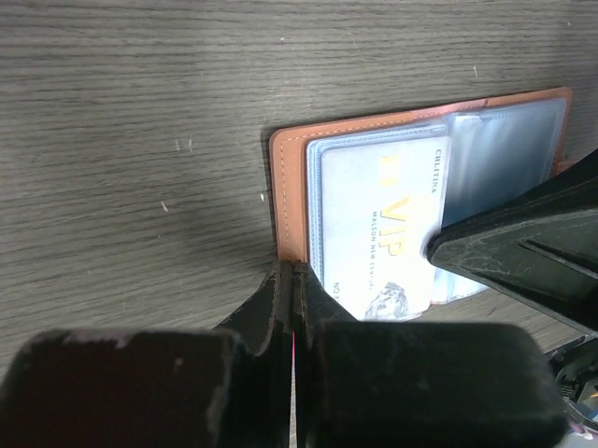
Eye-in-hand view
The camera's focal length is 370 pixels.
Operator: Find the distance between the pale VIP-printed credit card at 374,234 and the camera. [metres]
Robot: 0.156 metres
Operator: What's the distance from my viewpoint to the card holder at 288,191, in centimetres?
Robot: 13.7 centimetres
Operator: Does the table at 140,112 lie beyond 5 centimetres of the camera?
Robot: yes
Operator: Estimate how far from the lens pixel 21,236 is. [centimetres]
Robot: 10.9 centimetres
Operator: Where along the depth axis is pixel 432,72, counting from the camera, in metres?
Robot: 0.144 metres
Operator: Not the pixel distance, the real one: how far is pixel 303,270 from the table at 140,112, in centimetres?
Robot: 7.4 centimetres
